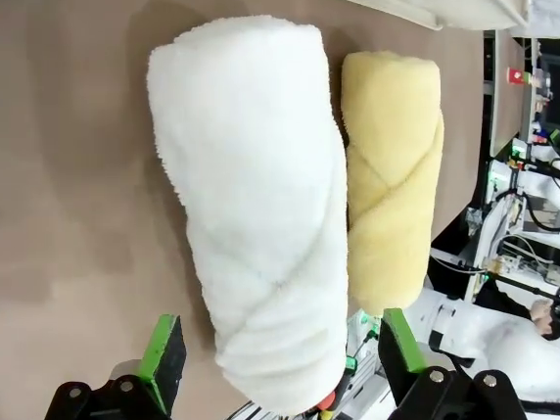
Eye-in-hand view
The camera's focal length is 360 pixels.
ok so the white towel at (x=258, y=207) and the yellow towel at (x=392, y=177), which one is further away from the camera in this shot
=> the yellow towel
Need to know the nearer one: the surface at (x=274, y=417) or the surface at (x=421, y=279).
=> the surface at (x=421, y=279)
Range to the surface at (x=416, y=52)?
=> 35.4 centimetres
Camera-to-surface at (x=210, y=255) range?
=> 15.7 centimetres
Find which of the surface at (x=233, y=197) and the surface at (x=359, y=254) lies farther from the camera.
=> the surface at (x=359, y=254)
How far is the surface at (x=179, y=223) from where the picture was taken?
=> 19.0 centimetres
